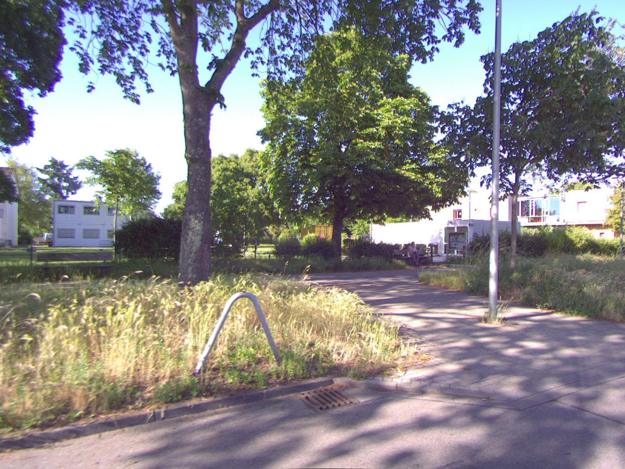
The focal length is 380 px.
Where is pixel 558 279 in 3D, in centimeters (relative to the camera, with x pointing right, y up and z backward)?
(558, -99, -846)

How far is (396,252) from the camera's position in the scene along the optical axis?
64.7 feet

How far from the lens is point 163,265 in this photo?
13.2 metres

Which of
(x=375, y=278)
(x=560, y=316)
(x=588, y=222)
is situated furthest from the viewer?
(x=588, y=222)

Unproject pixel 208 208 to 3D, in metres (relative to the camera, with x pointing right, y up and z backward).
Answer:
(-1.78, 0.42, -6.69)

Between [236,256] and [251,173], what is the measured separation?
16806 mm

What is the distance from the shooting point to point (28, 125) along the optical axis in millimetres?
13802

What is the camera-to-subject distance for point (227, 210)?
51.0 ft

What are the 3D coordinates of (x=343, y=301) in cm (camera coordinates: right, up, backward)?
(48, -99, -588)

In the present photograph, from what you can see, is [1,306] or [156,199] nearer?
[1,306]

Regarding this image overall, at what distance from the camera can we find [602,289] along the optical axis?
8206mm

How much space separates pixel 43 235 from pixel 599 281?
316ft

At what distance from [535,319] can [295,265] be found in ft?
31.0

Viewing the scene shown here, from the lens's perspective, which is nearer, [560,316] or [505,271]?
[560,316]

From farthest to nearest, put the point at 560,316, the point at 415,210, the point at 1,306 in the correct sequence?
1. the point at 415,210
2. the point at 560,316
3. the point at 1,306

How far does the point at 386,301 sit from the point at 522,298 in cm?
327

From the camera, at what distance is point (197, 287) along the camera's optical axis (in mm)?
5644

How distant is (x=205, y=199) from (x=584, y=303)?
26.0ft

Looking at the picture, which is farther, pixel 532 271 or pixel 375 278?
pixel 375 278

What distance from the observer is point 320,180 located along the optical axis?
17.3m

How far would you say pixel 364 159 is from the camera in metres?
15.6

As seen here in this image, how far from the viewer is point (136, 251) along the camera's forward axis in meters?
14.3

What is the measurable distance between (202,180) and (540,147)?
7034 mm
